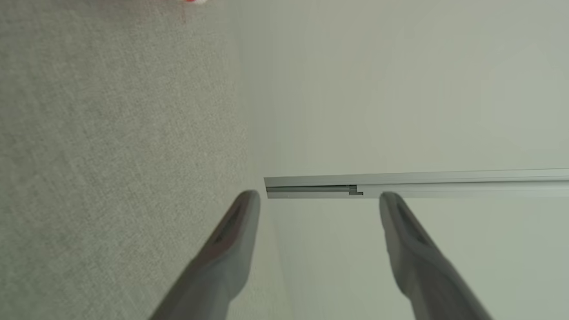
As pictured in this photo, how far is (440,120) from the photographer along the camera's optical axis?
26.03 inches

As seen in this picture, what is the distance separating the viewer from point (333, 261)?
0.866 meters

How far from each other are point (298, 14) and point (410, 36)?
0.225 metres

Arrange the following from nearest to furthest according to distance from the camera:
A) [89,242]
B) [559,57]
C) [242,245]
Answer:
[242,245]
[89,242]
[559,57]

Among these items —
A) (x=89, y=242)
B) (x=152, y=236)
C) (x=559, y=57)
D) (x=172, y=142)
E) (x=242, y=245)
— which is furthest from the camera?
(x=559, y=57)

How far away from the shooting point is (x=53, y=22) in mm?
157

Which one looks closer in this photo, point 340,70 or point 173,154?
point 173,154

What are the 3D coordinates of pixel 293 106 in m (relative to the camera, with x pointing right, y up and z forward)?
(0.022, 0.117, 0.714)

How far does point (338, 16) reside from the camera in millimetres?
627

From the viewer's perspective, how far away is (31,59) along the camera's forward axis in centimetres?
14.6

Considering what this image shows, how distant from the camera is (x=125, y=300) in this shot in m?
0.184

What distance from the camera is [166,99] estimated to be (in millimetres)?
233

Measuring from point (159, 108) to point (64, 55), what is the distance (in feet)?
0.225

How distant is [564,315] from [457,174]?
0.591 m

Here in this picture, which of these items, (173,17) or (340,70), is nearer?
(173,17)

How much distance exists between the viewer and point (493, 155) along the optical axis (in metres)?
0.666

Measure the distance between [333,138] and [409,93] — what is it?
0.626 feet

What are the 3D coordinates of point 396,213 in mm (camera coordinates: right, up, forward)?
(33, -16, 90)

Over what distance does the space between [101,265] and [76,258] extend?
0.051 ft

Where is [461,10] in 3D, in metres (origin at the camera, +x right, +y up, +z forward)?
(0.334, 0.286, 0.575)

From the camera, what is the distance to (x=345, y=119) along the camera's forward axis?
70.4 cm

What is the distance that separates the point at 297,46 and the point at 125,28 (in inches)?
19.87
